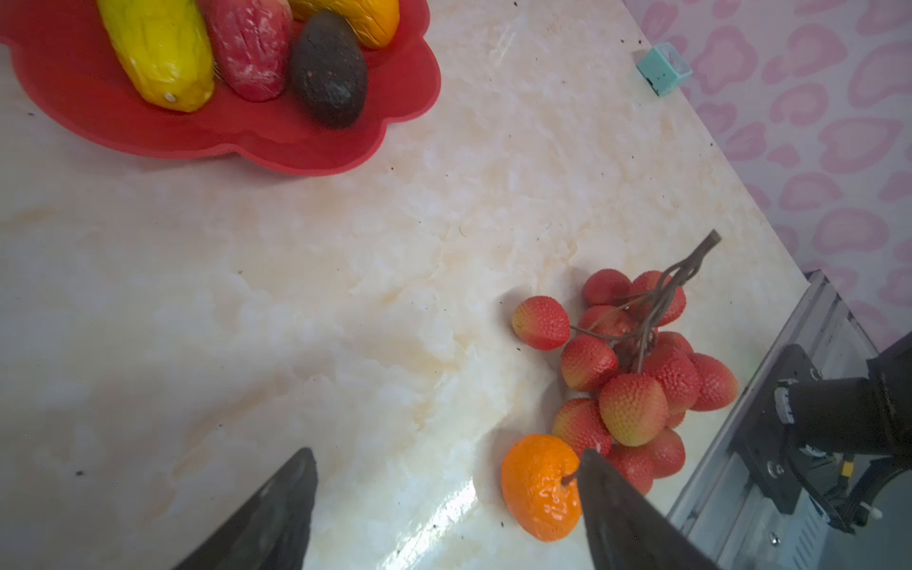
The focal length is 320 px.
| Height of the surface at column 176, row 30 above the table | 46 mm. |
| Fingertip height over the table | 104 mm. |
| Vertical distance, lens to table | 202 mm. |
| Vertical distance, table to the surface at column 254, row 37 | 36 mm. |
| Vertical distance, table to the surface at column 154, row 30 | 47 mm. |
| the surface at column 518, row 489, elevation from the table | 26 mm. |
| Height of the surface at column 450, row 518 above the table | 0 mm. |
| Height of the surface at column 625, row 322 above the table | 38 mm. |
